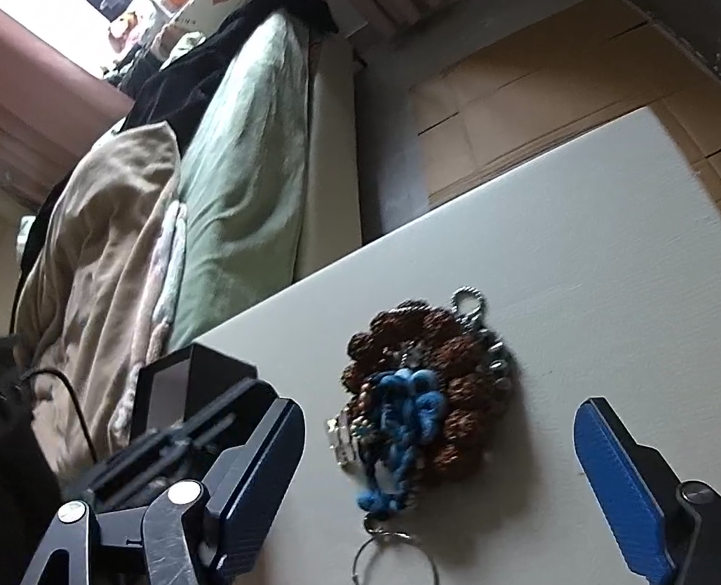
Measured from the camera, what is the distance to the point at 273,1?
991 millimetres

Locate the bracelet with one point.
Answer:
[463, 378]

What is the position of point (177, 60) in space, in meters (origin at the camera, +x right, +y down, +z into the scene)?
(-0.555, -0.655, 1.042)

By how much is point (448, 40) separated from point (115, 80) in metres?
1.558

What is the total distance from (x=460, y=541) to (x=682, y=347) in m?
0.136

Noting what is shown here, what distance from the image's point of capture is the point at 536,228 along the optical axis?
21.7cm

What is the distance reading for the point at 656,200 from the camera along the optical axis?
17.3 cm

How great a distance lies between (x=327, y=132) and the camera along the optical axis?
0.930 meters

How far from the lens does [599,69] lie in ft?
2.520

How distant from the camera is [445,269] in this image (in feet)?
0.820

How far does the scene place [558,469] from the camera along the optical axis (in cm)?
16.2

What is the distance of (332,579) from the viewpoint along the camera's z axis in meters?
0.214

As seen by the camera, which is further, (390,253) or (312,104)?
(312,104)

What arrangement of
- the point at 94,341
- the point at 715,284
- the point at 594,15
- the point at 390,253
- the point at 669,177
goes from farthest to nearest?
the point at 594,15
the point at 94,341
the point at 390,253
the point at 669,177
the point at 715,284

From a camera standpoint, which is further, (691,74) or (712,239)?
(691,74)

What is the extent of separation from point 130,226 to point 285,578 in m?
0.563

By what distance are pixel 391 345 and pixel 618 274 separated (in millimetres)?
119

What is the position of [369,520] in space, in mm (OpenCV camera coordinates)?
(1, 125, 215)
